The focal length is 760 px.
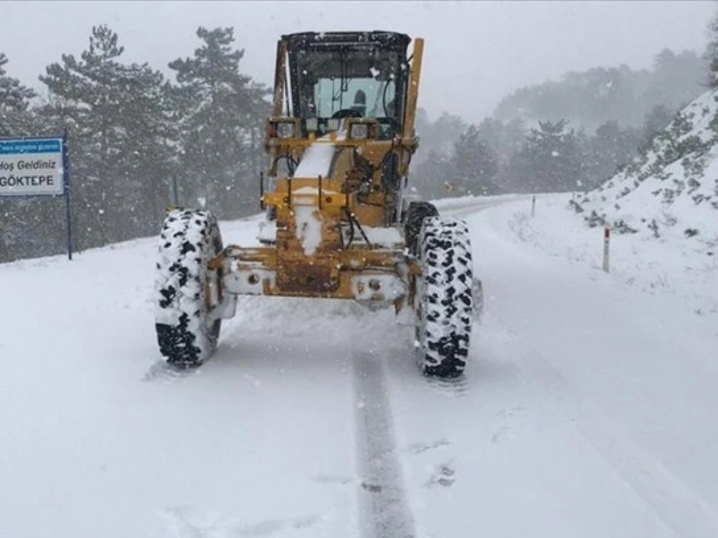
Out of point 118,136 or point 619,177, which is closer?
point 619,177

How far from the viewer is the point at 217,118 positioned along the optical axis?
49.7 metres

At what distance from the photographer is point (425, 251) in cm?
612

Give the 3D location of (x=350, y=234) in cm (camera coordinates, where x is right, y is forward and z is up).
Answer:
(-8, 671, 31)

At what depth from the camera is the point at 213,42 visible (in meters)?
49.2

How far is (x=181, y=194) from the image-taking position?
158 ft

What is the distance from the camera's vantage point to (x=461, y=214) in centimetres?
3164

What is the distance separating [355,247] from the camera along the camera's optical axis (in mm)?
6873

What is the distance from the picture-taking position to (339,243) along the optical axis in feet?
20.2

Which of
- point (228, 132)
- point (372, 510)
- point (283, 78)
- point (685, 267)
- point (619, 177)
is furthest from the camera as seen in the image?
point (228, 132)

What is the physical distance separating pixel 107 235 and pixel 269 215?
39.6 metres

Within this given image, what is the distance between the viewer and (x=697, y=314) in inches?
351

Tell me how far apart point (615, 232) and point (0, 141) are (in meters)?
14.2

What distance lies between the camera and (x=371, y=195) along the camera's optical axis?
7729 mm

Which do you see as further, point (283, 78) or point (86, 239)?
point (86, 239)

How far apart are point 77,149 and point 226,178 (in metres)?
14.4

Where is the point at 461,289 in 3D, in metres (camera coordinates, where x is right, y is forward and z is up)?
(0.79, 5.85, -0.16)

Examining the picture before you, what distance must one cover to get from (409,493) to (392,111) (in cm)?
521

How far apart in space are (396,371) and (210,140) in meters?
45.7

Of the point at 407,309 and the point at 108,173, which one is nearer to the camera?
the point at 407,309

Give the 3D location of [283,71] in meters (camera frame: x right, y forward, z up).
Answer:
(-0.83, 8.29, 2.17)

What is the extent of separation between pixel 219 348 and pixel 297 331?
3.23 feet

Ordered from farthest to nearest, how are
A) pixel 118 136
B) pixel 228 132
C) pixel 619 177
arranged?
pixel 228 132 > pixel 118 136 > pixel 619 177
